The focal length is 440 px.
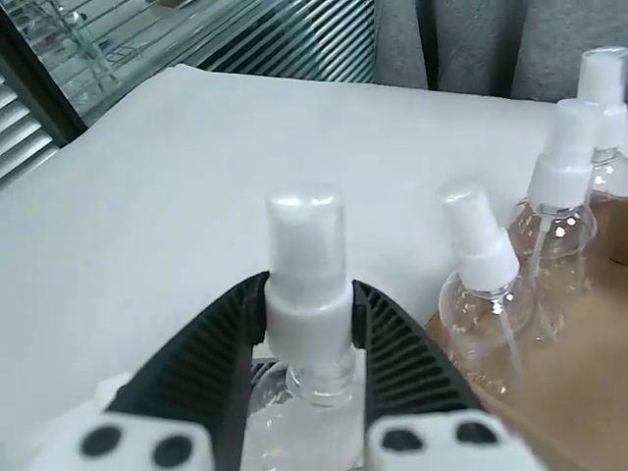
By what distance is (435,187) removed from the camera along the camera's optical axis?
0.39 m

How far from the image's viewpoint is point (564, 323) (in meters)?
0.27

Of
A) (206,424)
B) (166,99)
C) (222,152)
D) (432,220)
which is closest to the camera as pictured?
(206,424)

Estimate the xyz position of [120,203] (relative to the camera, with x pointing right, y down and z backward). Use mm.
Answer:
(-234, -37, -511)

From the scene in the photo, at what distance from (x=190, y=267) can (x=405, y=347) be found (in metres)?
0.33

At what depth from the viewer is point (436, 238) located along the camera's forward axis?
0.35 m

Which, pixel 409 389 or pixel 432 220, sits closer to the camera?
pixel 409 389

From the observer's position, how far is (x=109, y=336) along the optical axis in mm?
367

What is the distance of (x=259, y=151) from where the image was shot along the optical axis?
0.52 m

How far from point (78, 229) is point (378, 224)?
342mm

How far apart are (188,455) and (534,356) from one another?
24.6cm

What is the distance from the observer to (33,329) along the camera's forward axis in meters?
0.40

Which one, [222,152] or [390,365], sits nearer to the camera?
[390,365]

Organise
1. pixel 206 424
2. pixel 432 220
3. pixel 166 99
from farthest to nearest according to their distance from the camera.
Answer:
pixel 166 99
pixel 432 220
pixel 206 424

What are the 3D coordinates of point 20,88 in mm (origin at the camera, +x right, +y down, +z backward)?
(-380, -184, -554)

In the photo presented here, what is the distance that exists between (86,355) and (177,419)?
330 millimetres

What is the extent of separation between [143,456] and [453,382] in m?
0.06

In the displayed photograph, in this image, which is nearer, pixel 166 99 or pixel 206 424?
pixel 206 424

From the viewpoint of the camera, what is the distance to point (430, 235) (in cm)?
35.5

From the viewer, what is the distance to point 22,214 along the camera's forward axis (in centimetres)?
54.6

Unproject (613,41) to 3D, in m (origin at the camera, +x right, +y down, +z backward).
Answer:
(0.237, -0.158, -0.359)

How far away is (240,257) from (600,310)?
10.76 inches

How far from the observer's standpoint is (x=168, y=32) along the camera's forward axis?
0.71m
